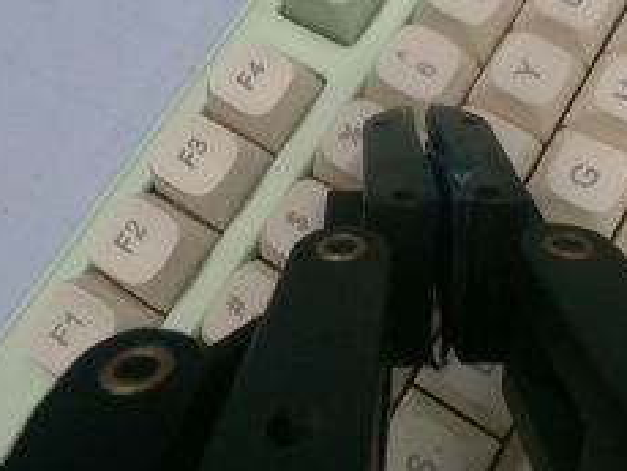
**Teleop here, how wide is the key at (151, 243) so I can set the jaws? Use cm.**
2.0 cm.

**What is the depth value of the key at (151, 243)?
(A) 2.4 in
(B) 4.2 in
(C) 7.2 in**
B

